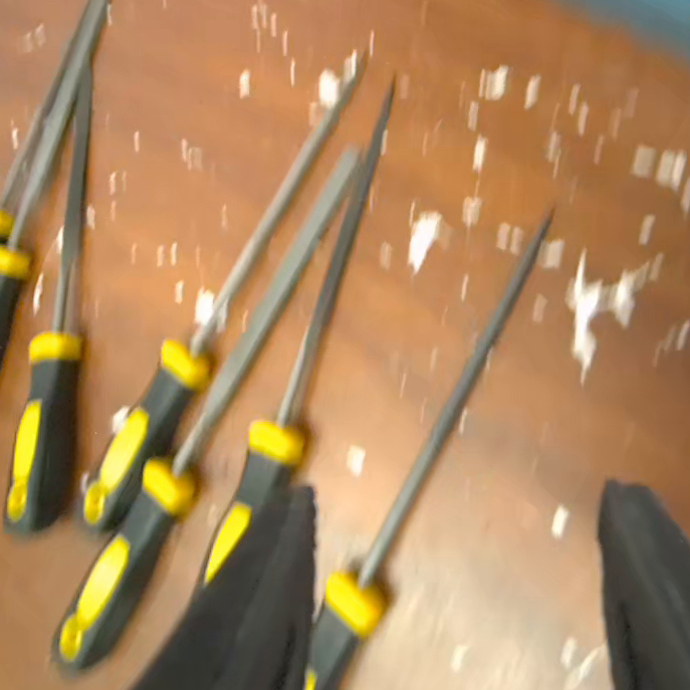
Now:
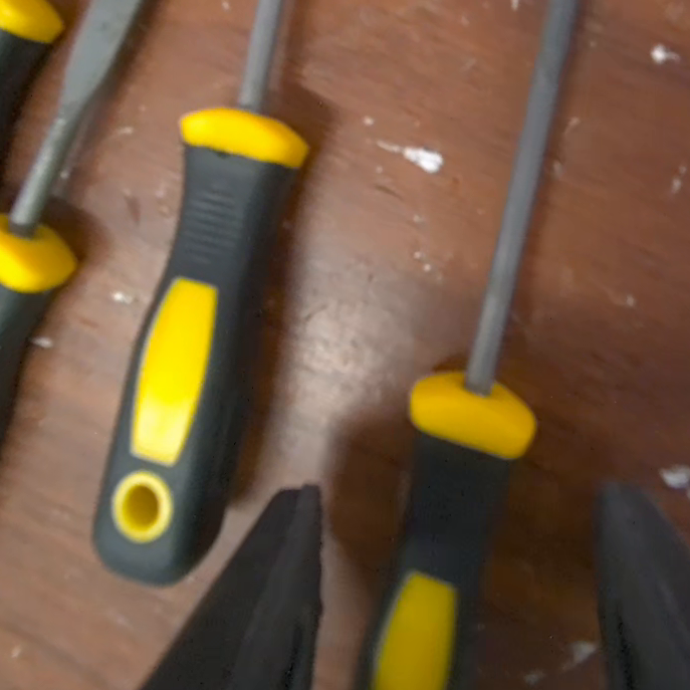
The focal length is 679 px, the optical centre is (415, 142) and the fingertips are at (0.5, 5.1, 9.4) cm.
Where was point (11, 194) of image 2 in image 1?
[175, 450]
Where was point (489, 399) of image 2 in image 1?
[364, 591]
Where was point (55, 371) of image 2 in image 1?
[177, 547]
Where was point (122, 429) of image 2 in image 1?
[199, 578]
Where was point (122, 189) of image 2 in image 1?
[221, 457]
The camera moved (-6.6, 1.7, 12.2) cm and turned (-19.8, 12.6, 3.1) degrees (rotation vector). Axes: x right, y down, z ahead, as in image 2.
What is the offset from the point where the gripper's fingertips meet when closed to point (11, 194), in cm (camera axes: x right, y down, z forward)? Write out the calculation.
In image 1: (175, 450)
Lens distortion: small, but non-square pixels can throw off triangulation
Depth by eye ≈ 11.4 cm
Right of the camera = (x - centre x) × depth / focal length = (11 - 415) × 11.4 / 679 = -6.8 cm
Down from the camera = (y - centre y) × depth / focal length = (194 - 142) × 11.4 / 679 = 0.9 cm
From the fingertips = (right, down, depth) - fingertips = (-6.8, 0.9, 11.4) - (0.5, 5.1, 9.4) = (-7.3, -4.2, 2.0) cm
Is that point where the fingertips would close? no
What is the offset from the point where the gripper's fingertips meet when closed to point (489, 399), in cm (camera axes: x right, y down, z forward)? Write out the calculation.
In image 1: (364, 591)
Lens distortion: small
Without the rotation = (364, 591) rotated by (19.8, -12.6, -3.1) degrees = (243, 322)
Parallax in x = 243 - 489 = -246 px
Pixels from centre = 243 - 415 = -172 px
Depth = (focal length × move right - pixels from centre × move ahead) / parallax = (679 × (-6.6) - (-172) × 12.2) / (-246) = (-4481.4 - (-2098.4)) / (-246) = -2383 / (-246) = 9.7 cm
Right of the camera ≈ 1.1 cm
Down from the camera ≈ 3.4 cm
From the fingertips = (right, down, depth) - fingertips = (1.1, 3.4, 9.7) - (0.5, 5.1, 9.4) = (0.6, -1.7, 0.3) cm
Is that point where the fingertips would close? maybe
